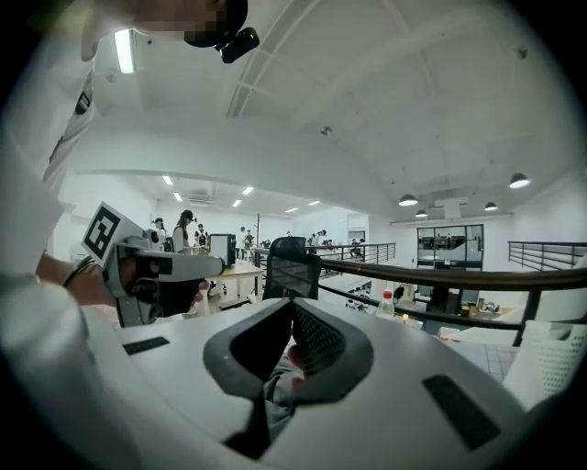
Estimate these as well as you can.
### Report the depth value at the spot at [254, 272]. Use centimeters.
166.9 centimeters

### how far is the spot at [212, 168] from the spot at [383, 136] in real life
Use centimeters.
350.1 centimeters

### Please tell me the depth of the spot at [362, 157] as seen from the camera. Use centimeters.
317.3 centimeters

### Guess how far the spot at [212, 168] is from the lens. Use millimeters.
1903 millimeters

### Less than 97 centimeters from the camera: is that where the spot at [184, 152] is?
nope

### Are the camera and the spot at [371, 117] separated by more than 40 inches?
yep

